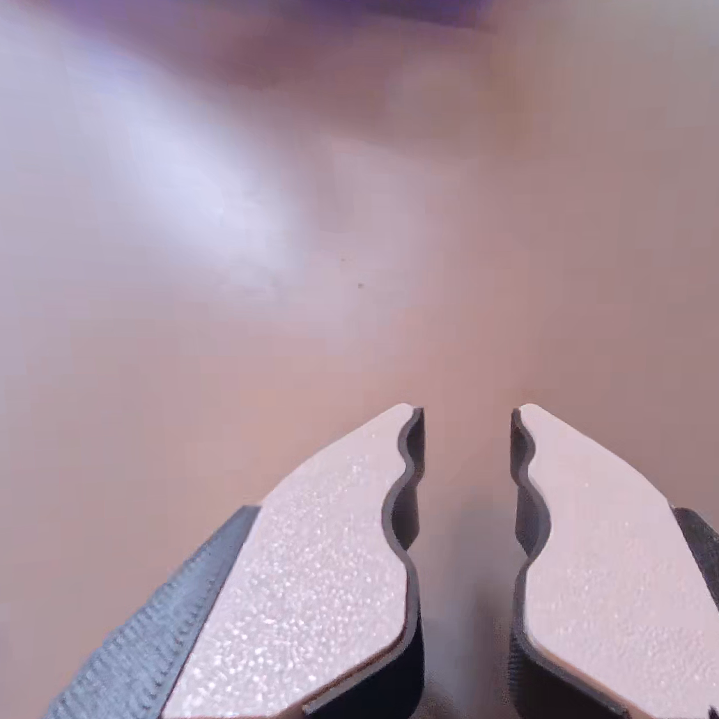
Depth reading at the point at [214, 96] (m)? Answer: The point at [214, 96] has a depth from the camera of 0.29 m.
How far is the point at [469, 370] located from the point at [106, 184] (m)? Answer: A string stretched from the point at [469, 370] to the point at [106, 184] would measure 0.18 m.
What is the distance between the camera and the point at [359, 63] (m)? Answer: From the viewpoint of this photo, the point at [359, 63] is 0.28 m away.
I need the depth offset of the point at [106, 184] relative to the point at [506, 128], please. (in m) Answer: With the point at [506, 128] set to zero depth, the point at [106, 184] sits at 0.04 m.
